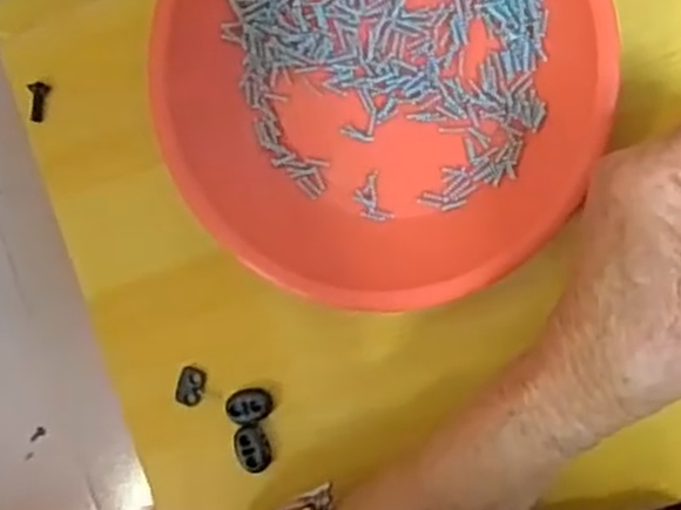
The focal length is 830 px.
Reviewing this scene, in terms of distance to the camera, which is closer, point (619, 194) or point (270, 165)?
point (619, 194)

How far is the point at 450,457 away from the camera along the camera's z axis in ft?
0.962

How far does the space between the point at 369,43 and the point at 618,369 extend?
0.589 ft

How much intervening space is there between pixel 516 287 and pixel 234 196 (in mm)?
133

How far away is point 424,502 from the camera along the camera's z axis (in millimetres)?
302

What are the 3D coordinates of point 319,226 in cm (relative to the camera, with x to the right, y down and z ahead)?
(-0.8, -1.3, 36.5)

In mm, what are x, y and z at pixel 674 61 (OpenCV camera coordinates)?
(137, -79, 321)

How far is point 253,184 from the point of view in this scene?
37.1 centimetres

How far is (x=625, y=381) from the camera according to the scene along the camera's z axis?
25.4 cm

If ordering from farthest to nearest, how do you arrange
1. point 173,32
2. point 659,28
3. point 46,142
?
point 46,142 > point 173,32 > point 659,28

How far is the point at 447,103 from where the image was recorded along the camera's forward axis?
0.349 m

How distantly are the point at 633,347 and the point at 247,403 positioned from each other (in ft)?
0.657

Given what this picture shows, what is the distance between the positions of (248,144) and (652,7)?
7.25 inches

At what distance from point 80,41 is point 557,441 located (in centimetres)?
30.3

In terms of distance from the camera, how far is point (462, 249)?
1.099 feet

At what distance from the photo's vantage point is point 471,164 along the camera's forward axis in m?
0.350

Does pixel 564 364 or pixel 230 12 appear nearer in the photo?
pixel 564 364

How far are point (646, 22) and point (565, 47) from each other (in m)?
0.038

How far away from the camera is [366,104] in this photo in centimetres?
35.9

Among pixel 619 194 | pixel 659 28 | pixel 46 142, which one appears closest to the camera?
pixel 619 194

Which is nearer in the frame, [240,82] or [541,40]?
[541,40]

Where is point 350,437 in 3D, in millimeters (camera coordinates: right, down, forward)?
(6, 83, 390)

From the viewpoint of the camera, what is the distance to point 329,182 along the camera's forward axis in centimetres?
37.2
